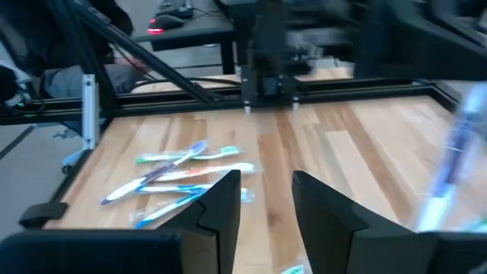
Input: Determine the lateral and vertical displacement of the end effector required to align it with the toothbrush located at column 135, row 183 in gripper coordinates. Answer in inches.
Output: 7.1 in to the left; 5.8 in down
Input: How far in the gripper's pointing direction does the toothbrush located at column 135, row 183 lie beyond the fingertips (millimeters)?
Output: 239 mm
